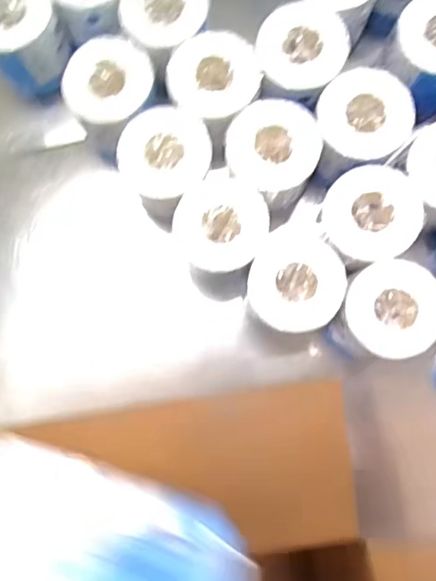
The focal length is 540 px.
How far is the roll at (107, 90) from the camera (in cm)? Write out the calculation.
Edges: (148, 55), (91, 145)
True size ≈ 12.3 cm
Size in pixels = √((148 - 91)² + (145 - 55)²) = 107 px
Depth = focal length · true size / size in pixels = 540 · 12.3 / 107 = 62.1 cm
